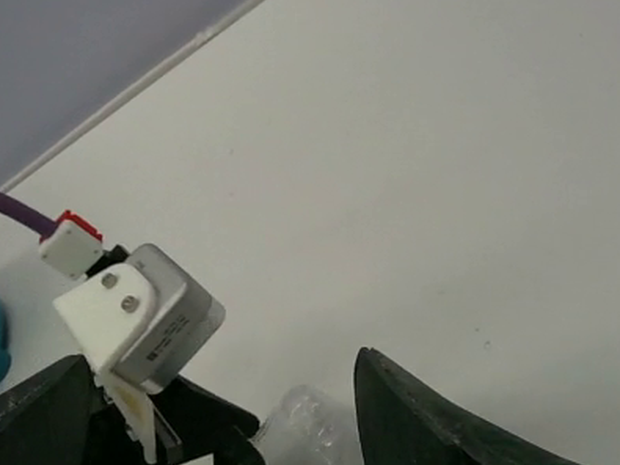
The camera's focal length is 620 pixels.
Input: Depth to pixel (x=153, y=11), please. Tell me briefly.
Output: The z-distance from the camera to pixel (x=153, y=11) is 725 millimetres.
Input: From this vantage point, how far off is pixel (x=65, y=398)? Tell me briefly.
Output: By my estimate, pixel (x=65, y=398) is 121 millimetres from the camera.
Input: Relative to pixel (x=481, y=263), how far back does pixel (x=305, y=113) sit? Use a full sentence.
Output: Pixel (x=305, y=113) is farther from the camera than pixel (x=481, y=263) by 166 millimetres.
